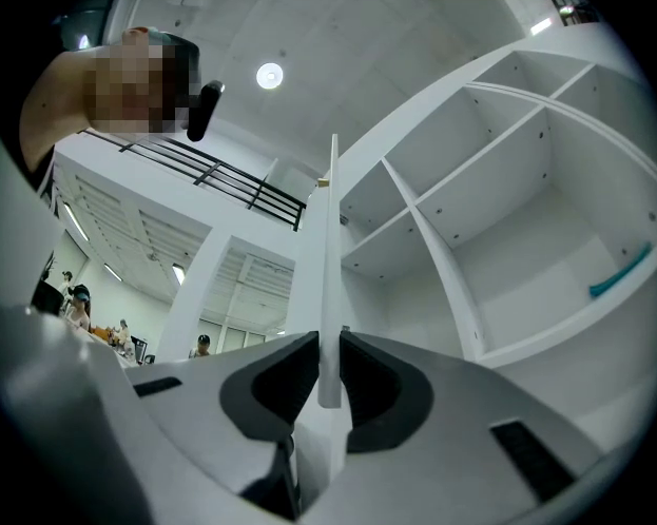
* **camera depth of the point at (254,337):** 599 cm
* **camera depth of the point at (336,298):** 13 cm
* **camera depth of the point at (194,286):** 110 cm
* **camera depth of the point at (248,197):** 229 cm
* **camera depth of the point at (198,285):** 113 cm
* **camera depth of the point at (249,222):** 172 cm
